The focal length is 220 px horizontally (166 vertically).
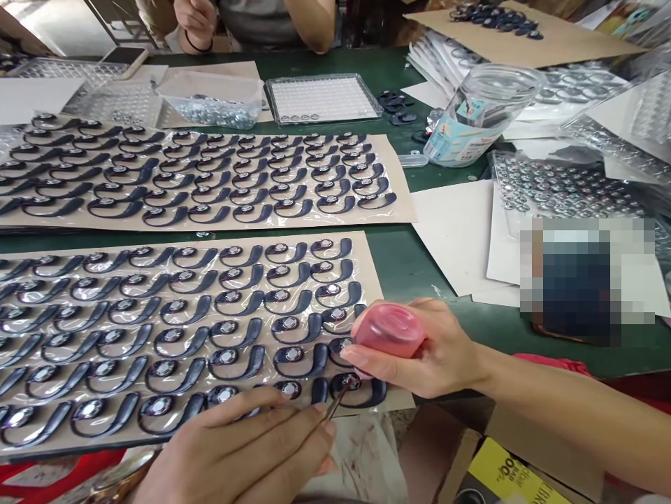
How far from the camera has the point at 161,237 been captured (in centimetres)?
27.4

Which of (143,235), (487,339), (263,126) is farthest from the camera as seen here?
(263,126)

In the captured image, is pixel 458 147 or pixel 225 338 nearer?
pixel 225 338

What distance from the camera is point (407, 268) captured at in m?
0.282

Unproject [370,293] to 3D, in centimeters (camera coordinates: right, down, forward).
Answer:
(4.0, 6.4, 25.8)

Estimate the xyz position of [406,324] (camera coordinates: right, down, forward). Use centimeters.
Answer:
(4.4, 6.0, 14.0)

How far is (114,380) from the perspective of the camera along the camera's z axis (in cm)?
19.5

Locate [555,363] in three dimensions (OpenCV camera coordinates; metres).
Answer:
(0.215, 0.144, 0.229)

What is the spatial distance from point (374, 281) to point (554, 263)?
0.219 meters

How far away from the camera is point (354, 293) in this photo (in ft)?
0.835

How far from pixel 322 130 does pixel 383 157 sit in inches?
6.83

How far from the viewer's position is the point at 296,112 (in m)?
0.426

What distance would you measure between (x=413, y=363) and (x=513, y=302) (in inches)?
8.25

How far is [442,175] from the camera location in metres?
0.376

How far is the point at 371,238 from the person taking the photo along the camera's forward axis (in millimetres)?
303

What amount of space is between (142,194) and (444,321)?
40.4 cm

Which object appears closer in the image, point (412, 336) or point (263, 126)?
point (412, 336)

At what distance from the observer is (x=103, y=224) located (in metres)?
0.257

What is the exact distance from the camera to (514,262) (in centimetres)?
28.3

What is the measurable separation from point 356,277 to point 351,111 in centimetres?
45.6

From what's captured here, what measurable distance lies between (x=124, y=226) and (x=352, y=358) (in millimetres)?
333

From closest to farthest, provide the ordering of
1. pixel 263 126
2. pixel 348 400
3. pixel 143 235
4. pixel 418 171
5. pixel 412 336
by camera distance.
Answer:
pixel 412 336, pixel 348 400, pixel 143 235, pixel 418 171, pixel 263 126
